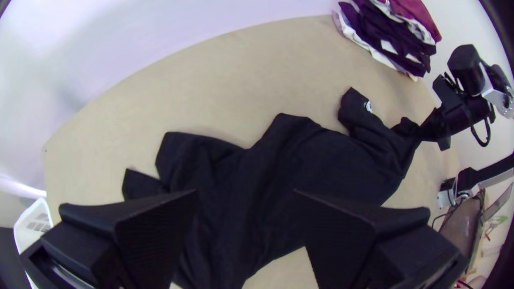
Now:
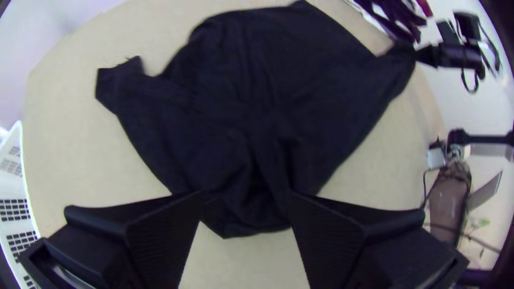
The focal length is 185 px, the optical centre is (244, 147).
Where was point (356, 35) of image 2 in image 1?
[368, 89]
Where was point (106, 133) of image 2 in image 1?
hidden
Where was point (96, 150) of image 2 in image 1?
hidden
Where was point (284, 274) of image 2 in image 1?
out of view
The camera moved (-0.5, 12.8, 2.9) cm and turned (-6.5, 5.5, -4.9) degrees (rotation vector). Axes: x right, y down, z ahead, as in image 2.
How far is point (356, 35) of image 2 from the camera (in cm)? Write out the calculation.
Match in image 1: (368, 89)
Lens distortion: too large to triangulate
Estimated depth ≈ 34.3 cm
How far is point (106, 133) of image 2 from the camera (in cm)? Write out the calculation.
Match in image 1: hidden, so can't triangulate
Estimated depth ≈ 21.5 cm
